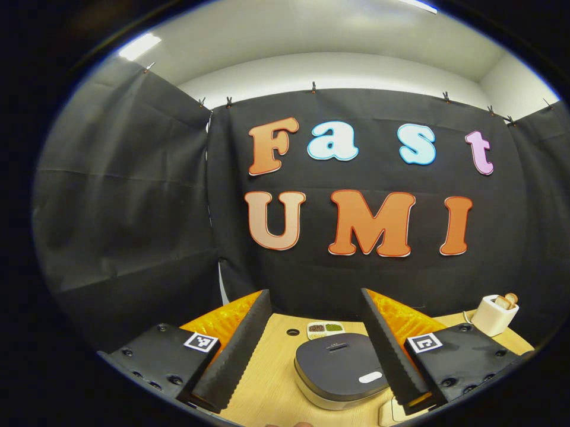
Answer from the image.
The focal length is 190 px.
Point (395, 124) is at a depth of 0.685 m.
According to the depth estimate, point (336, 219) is 0.773 m from the camera.
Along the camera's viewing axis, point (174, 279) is 0.693 m out.
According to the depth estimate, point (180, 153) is 0.823 m from the camera.
